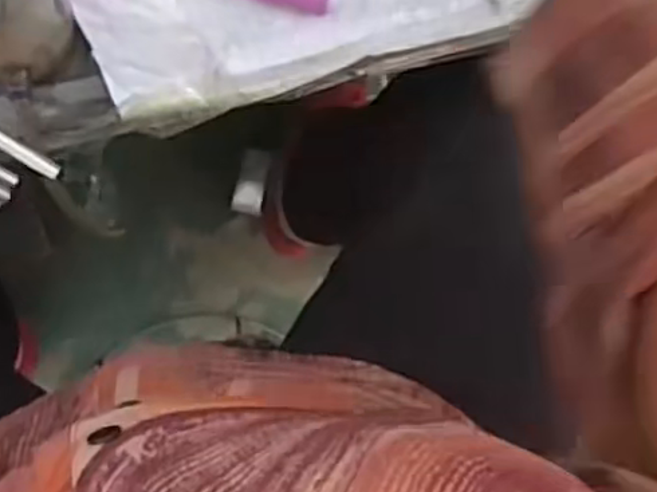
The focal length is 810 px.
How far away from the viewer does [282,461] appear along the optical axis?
28.8 centimetres

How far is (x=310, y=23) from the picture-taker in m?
0.465

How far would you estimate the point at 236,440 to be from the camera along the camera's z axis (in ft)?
0.994

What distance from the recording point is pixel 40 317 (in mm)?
956

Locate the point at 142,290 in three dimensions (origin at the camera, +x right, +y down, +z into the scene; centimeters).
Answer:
(-23.0, 5.2, 99.4)

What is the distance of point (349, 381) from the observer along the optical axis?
1.492 feet

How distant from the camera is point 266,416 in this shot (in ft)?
1.077

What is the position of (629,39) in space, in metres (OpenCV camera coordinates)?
(0.103, -0.072, 0.279)

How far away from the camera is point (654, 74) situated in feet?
0.905

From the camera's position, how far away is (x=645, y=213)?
287 mm

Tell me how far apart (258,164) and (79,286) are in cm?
26.2

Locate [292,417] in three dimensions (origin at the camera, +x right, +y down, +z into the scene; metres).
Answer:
(-0.015, 0.066, 0.325)

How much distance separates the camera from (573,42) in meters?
0.295
